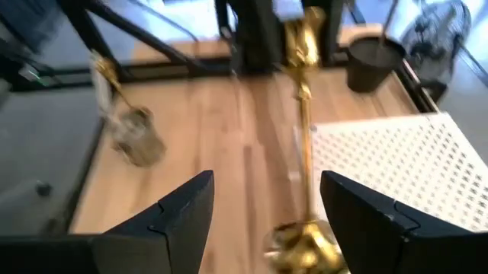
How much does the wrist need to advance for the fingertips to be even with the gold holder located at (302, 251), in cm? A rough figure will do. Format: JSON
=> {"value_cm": 3}
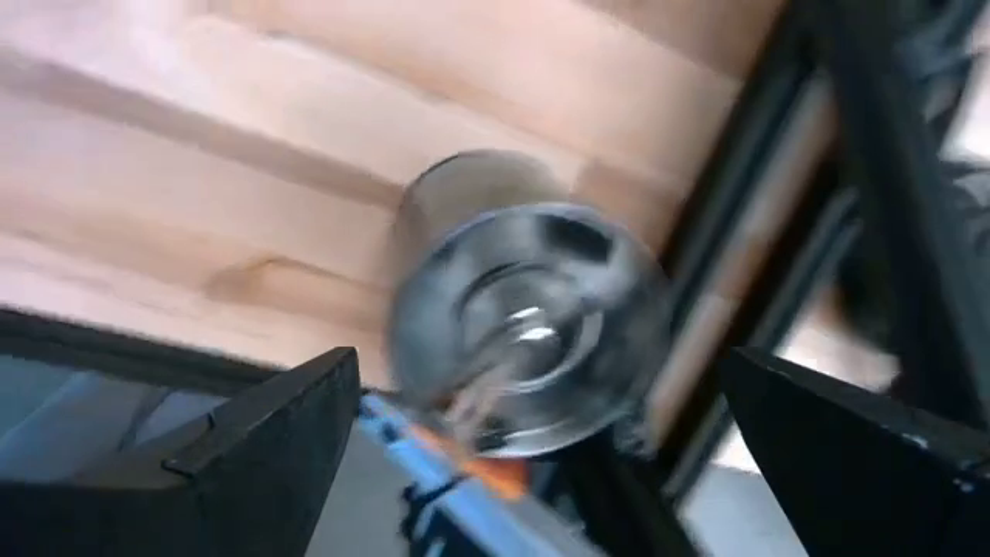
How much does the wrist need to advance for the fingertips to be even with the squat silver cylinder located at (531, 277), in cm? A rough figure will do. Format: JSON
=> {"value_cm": 3}
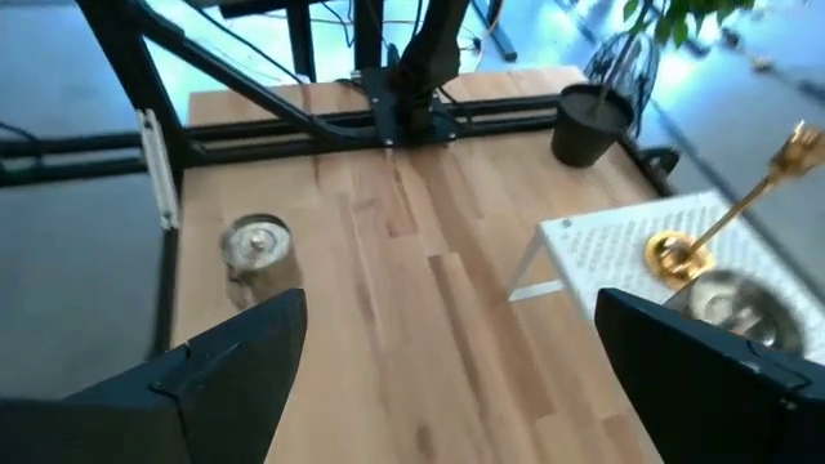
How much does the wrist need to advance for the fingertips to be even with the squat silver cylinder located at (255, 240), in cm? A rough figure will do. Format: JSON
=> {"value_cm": 33}
